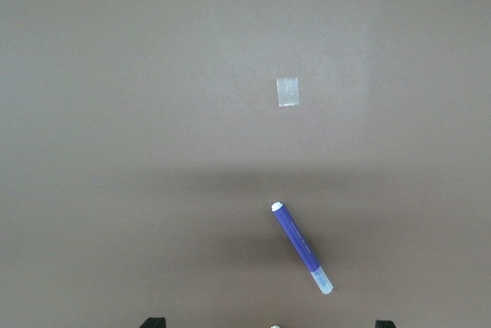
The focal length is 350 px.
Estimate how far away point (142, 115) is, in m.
0.402
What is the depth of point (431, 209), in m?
0.435
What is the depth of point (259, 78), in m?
0.397
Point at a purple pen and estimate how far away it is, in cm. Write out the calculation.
Location: (282, 213)
Endpoints: (275, 202), (329, 291)
Apparent size = √((329 - 275)² + (291 - 202)²) = 104 px
Actual size ≈ 13.6 cm
Depth = focal length · actual size / apparent size = 350 · 13.6 / 104 = 45.8 cm
